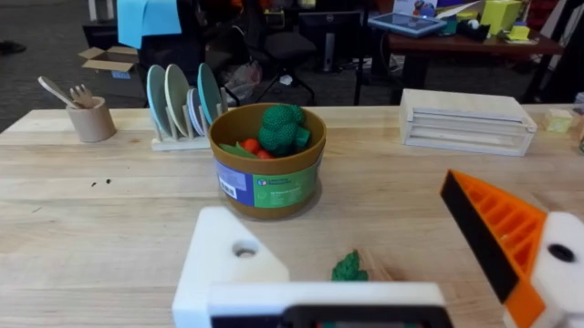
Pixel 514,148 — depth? ~518 millimeters
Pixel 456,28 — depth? ~1483 millimeters
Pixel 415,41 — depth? ~1405 millimeters
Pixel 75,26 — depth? ~4700 millimeters
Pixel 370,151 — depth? ~533 millimeters
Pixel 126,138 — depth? ~572 millimeters
